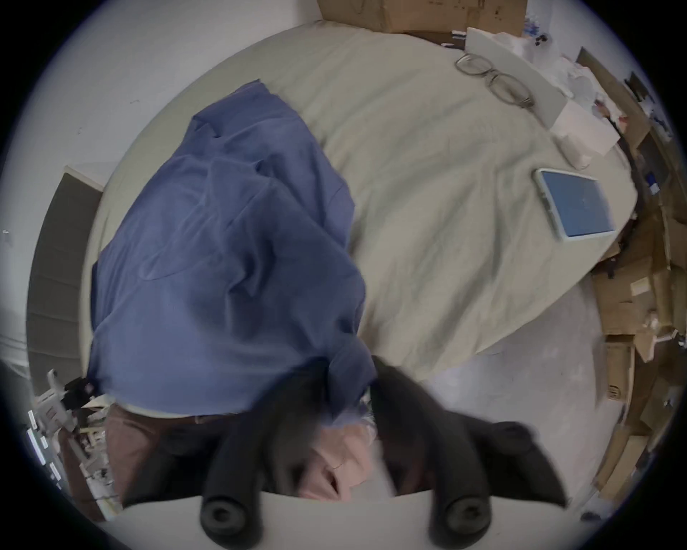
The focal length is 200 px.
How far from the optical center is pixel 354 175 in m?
0.155

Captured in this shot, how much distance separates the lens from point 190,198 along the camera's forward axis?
159 millimetres

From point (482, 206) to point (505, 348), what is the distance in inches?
20.58

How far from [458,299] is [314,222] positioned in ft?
0.380

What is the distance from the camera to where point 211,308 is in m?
0.143

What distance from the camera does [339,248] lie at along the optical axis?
13.4 cm

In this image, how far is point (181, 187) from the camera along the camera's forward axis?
160mm

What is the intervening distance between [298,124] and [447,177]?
0.483 ft

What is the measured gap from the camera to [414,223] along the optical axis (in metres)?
0.137

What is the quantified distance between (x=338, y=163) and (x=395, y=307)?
0.424 feet

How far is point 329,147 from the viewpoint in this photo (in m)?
0.167

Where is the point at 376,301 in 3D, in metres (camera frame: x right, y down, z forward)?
(0.022, 0.018, 0.135)

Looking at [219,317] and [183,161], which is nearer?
[219,317]

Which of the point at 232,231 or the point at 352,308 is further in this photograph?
the point at 232,231

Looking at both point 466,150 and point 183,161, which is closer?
point 466,150

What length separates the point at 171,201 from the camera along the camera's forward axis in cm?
15.9

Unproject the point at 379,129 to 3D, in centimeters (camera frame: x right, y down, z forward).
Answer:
(3.5, -14.1, 16.1)

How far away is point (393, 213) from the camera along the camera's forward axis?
0.142 meters

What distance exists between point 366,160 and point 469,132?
0.118 m

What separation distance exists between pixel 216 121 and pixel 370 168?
8.06 inches

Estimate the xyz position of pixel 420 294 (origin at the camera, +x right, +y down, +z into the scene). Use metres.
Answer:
(0.051, 0.012, 0.128)
